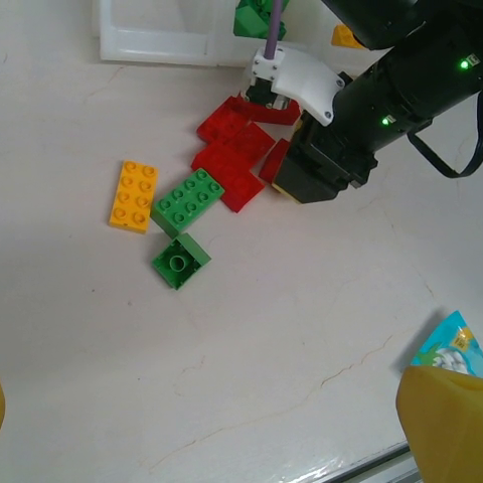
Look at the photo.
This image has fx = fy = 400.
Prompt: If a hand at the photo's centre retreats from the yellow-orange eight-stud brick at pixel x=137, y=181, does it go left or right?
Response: right

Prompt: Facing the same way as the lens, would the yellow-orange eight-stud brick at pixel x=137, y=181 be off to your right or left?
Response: left

